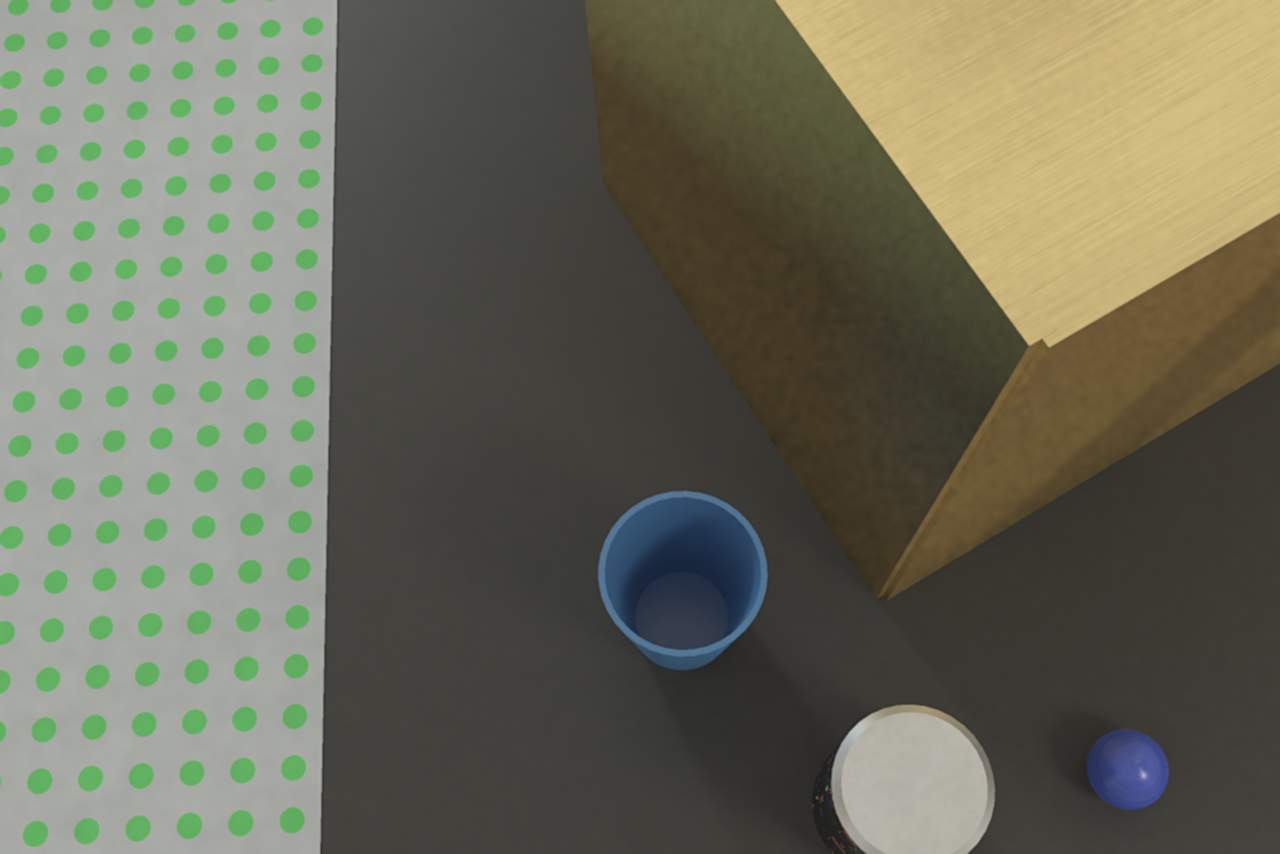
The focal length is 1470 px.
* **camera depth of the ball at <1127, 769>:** 737 millimetres.
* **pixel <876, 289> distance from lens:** 555 millimetres.
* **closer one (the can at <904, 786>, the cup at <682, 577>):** The can.
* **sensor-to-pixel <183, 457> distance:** 1787 millimetres.
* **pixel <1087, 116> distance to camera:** 483 millimetres.
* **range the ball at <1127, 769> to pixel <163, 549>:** 1297 millimetres.
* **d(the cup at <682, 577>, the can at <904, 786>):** 189 millimetres.
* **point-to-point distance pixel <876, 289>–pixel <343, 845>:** 424 millimetres.
